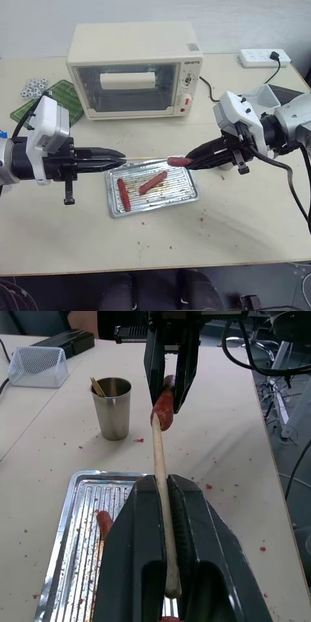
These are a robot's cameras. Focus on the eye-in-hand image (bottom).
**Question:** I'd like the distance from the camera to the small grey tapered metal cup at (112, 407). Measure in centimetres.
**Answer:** 36.1 cm or so.

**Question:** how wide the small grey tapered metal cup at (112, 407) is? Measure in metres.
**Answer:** Maybe 0.050 m.

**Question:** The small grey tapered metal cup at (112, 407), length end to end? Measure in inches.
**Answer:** It measures roughly 3.7 in.

